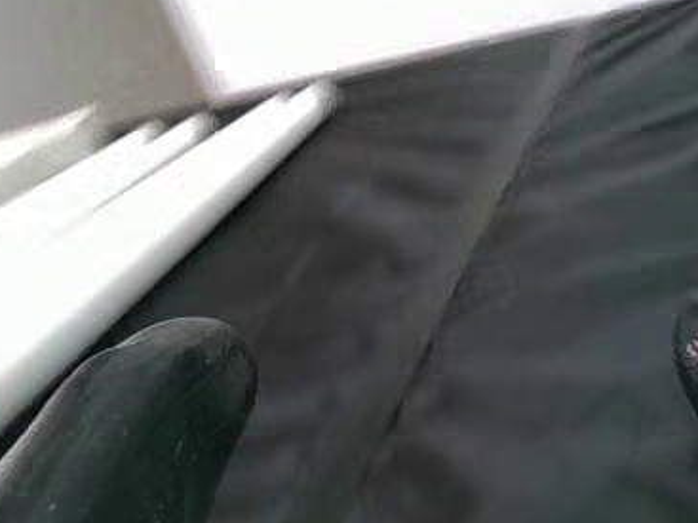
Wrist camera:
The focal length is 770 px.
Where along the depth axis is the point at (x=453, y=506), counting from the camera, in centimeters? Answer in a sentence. The distance between the lens and the point at (x=453, y=506) is 19.2cm.
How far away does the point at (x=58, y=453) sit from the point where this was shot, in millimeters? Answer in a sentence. The point at (x=58, y=453) has a depth from the camera of 68mm.
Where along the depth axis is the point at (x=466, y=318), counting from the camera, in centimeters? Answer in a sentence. The distance between the lens and the point at (x=466, y=318) is 26.6cm.
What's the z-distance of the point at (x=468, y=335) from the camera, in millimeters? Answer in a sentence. The camera is separated from the point at (x=468, y=335) by 257mm.
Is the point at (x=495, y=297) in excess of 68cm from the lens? no
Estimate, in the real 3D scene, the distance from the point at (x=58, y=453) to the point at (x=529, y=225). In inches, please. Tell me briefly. Straight-line distance, the point at (x=58, y=453) to the point at (x=529, y=225): 10.6in.
